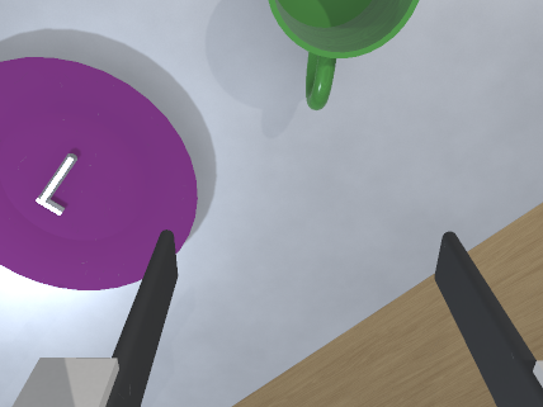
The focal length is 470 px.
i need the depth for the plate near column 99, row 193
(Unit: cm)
About 34.7 centimetres.
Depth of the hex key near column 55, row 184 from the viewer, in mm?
About 336 millimetres.
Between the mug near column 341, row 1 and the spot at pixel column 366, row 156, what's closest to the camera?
The mug near column 341, row 1.
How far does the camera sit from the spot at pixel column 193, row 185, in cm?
About 33.2 centimetres.
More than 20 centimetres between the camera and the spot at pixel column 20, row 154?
Yes.
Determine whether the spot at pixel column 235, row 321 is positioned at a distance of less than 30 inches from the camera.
Yes.
